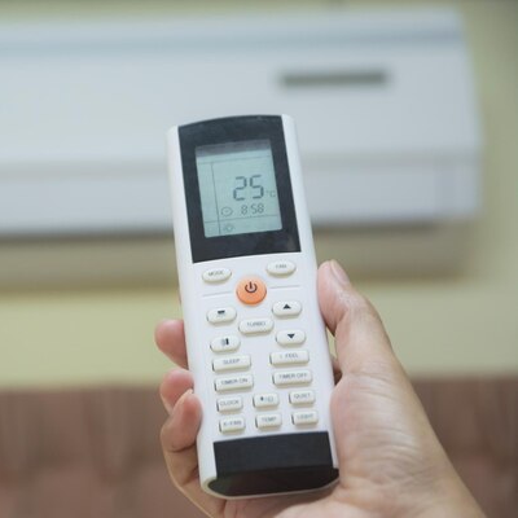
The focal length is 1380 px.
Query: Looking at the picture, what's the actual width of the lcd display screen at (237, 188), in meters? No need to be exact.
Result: 0.03 m
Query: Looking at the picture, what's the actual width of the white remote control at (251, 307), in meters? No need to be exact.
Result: 0.05 m
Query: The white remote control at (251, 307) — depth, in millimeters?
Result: 542 mm
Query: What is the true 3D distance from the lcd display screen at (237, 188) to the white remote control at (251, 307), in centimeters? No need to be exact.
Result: 5 cm
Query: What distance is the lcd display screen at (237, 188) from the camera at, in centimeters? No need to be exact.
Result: 56 cm
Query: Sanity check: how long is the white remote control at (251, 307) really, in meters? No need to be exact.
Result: 0.15 m
